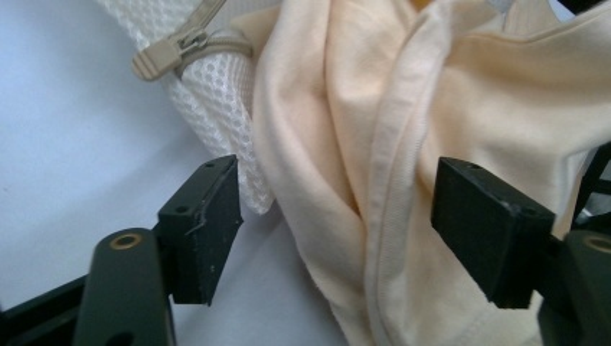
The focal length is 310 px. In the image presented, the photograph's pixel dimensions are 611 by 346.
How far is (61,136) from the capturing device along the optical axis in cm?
13.0

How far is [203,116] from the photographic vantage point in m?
0.12

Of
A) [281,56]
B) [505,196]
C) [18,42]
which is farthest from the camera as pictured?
[18,42]

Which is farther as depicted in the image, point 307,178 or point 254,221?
point 254,221

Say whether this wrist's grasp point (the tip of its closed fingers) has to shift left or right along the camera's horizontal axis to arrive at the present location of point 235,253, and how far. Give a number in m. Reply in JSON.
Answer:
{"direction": "left", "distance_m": 0.040}

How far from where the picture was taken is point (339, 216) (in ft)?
0.30

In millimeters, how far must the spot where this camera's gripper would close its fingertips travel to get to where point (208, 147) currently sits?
50

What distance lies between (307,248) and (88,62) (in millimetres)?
132

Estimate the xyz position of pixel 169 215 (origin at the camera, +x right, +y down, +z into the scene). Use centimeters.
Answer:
(-2.8, 0.9, 6.4)

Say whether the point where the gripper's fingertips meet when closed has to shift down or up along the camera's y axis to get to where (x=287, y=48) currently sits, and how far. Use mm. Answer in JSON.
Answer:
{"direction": "up", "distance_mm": 42}

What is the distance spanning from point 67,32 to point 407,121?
6.25 inches

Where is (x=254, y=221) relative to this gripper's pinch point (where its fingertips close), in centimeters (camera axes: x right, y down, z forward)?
(-3.3, 2.0, 3.1)

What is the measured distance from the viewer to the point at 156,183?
0.14 metres

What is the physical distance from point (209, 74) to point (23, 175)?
0.08 metres

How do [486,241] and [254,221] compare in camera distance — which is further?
[254,221]

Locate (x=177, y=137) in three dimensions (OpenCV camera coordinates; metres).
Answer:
(-0.059, -0.016, 0.144)

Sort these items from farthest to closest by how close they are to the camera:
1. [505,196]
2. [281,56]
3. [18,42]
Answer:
[18,42]
[281,56]
[505,196]

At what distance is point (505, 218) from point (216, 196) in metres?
0.07

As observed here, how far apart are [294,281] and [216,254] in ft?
0.24

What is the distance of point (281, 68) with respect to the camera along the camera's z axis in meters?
0.10

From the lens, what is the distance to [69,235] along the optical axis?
0.388 feet

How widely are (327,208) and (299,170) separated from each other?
0.01 meters

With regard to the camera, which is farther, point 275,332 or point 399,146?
point 275,332

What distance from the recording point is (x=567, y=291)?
62mm

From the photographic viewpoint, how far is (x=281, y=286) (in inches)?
5.38

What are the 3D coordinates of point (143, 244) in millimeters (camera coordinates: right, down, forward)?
(-32, 14, 62)

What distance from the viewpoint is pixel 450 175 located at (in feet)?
0.28
